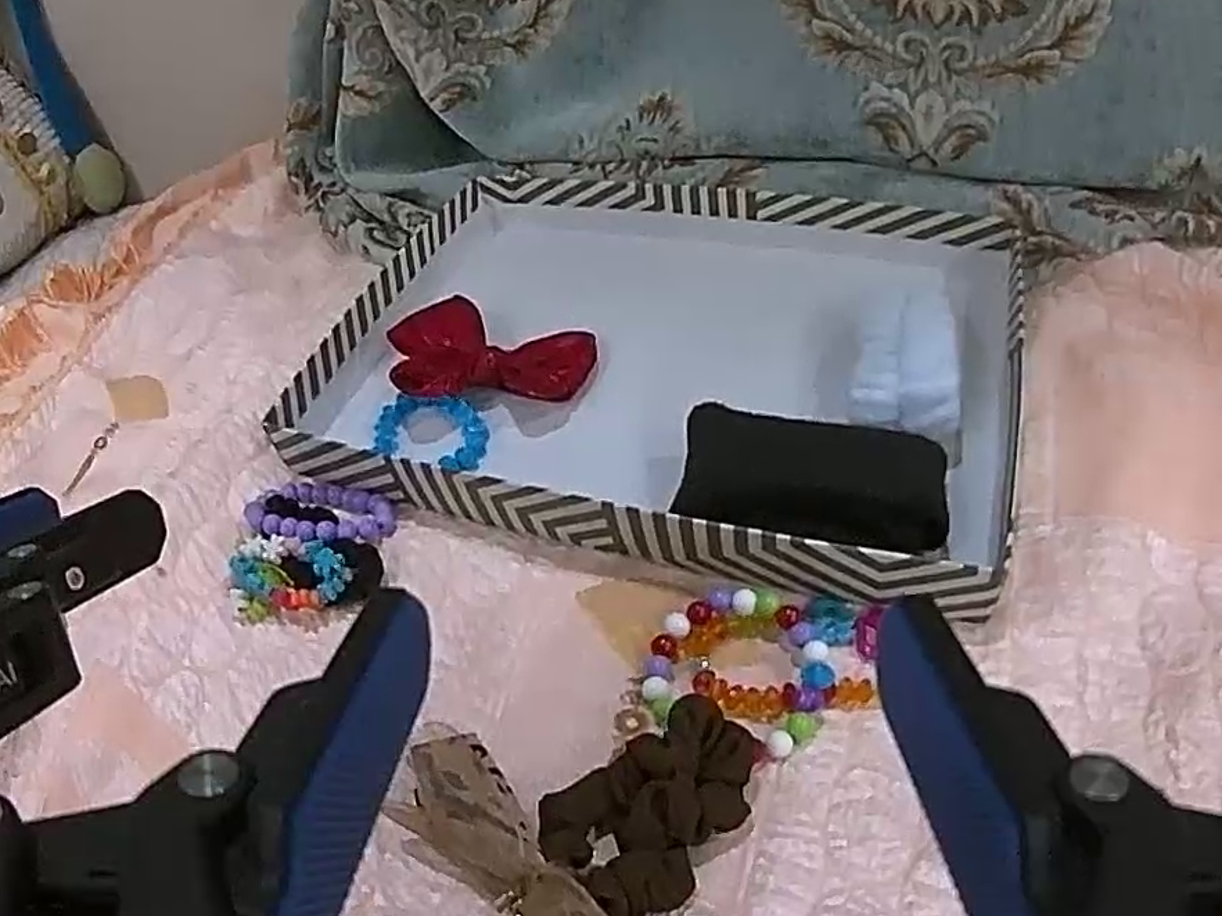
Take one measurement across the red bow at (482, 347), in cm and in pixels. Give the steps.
Real size ≈ 10.5 cm
Endpoints: (392, 344), (595, 352)
Size in pixels = √((595 - 392)² + (352 - 344)²) = 203 px
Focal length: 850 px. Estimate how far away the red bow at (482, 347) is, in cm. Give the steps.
Depth = focal length · real size / size in pixels = 850 · 10.5 / 203 = 44.0 cm
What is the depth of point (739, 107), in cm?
48.6
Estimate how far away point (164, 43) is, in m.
0.68
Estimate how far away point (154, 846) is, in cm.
6.1
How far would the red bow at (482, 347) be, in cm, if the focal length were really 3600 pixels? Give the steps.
Depth = focal length · real size / size in pixels = 3600 · 10.5 / 203 = 186.2 cm
